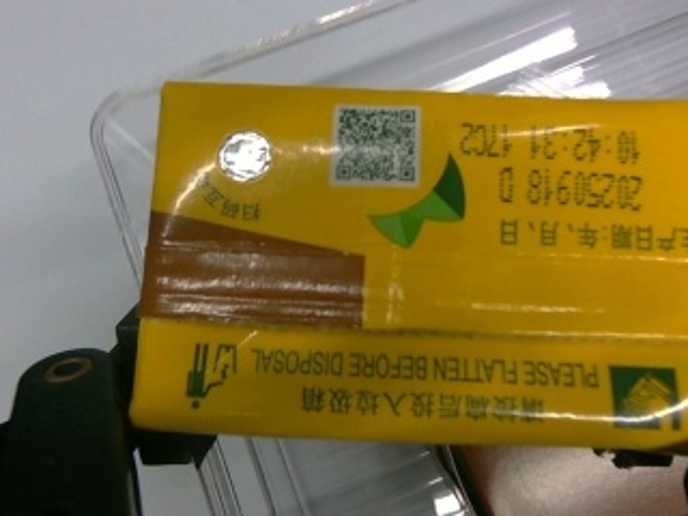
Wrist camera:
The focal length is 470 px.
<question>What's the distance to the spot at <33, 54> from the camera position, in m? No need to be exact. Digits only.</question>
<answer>0.21</answer>
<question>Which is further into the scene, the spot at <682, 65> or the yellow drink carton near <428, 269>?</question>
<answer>spot at <682, 65></answer>
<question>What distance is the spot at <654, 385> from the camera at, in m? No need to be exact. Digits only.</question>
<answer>0.06</answer>
